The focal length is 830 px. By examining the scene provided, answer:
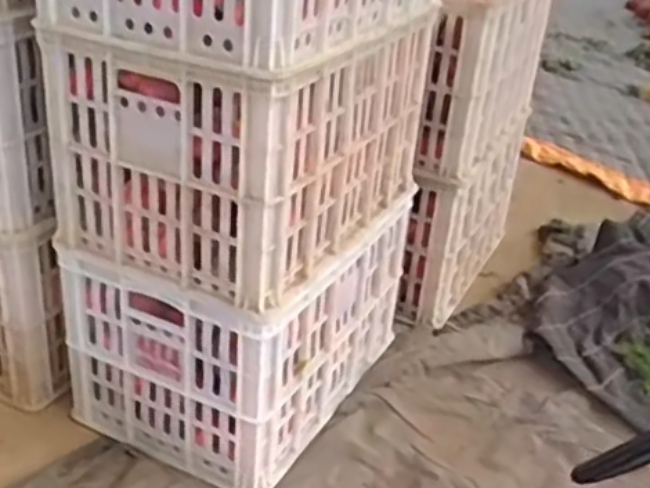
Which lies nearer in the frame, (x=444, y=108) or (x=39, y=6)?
(x=39, y=6)

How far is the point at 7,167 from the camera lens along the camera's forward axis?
1071 mm

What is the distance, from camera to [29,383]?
124.0 cm

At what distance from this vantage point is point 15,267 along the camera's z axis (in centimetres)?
113.9

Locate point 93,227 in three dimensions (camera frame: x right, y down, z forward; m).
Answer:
(-0.300, -0.021, 1.060)

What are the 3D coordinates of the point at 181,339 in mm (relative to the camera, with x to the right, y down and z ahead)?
(-185, 124, 1064)

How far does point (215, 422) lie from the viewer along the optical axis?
3.617ft

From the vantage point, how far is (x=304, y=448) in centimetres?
123.5

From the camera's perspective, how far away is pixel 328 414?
50.48 inches

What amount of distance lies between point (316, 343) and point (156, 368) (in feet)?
0.727

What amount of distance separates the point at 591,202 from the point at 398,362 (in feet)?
3.114

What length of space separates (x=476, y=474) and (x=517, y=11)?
28.31 inches

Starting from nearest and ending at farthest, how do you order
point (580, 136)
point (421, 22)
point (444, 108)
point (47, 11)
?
point (47, 11) < point (421, 22) < point (444, 108) < point (580, 136)

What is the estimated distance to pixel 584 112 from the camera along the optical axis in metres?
2.438

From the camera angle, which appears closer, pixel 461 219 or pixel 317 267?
pixel 317 267

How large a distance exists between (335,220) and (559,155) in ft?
4.299

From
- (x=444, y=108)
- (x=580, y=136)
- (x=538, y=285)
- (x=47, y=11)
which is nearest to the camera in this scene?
(x=47, y=11)

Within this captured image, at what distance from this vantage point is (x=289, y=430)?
1183 mm

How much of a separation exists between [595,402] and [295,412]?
50.9cm

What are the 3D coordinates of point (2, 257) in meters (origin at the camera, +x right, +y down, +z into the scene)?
(-0.444, 0.019, 1.122)

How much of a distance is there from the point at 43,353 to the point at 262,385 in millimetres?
377

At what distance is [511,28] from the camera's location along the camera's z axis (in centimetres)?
133.1

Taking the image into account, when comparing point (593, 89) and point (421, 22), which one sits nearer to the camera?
point (421, 22)
